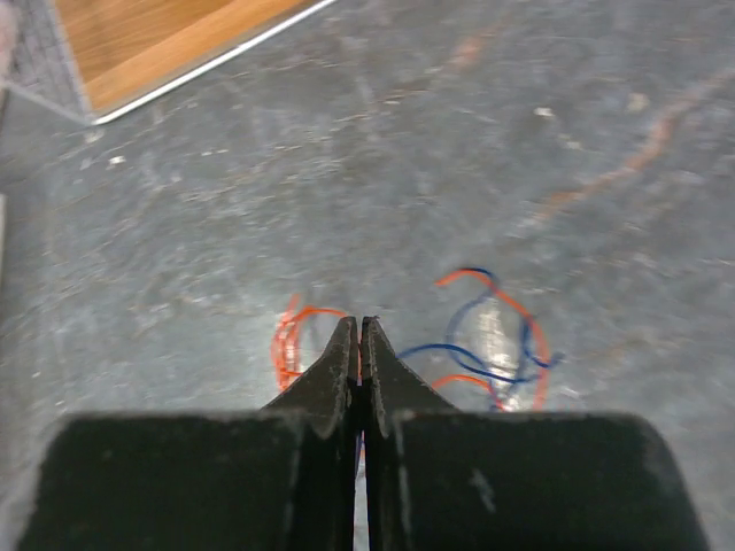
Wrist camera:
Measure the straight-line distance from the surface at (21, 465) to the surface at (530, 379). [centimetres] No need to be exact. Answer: 33 centimetres.
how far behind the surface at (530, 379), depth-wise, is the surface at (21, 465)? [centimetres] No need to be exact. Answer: 5 centimetres.
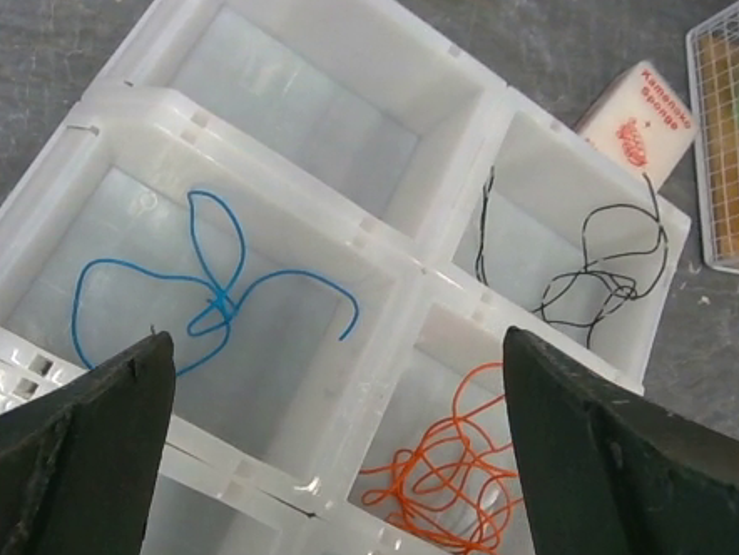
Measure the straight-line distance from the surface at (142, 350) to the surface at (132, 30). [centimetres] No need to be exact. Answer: 25 centimetres.
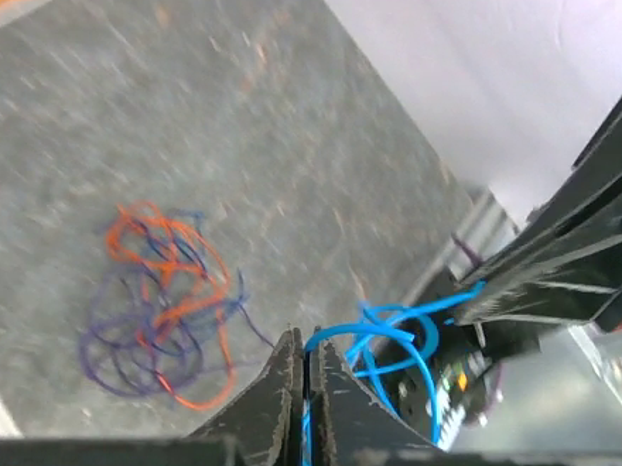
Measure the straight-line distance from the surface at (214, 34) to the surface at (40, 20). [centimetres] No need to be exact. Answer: 17 centimetres.
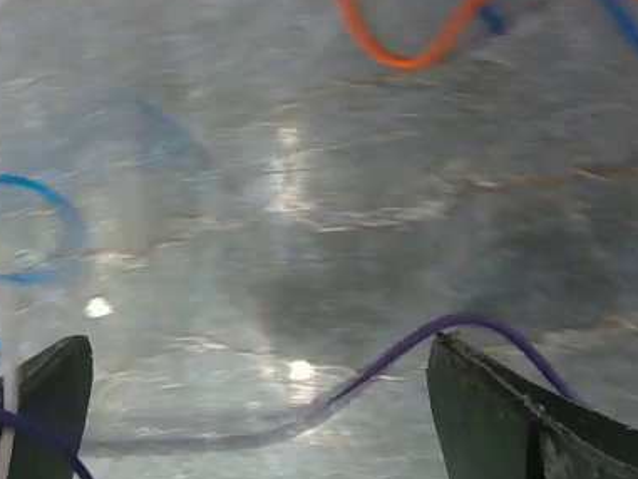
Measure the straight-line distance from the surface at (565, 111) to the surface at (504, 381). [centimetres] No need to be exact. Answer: 6 centimetres.
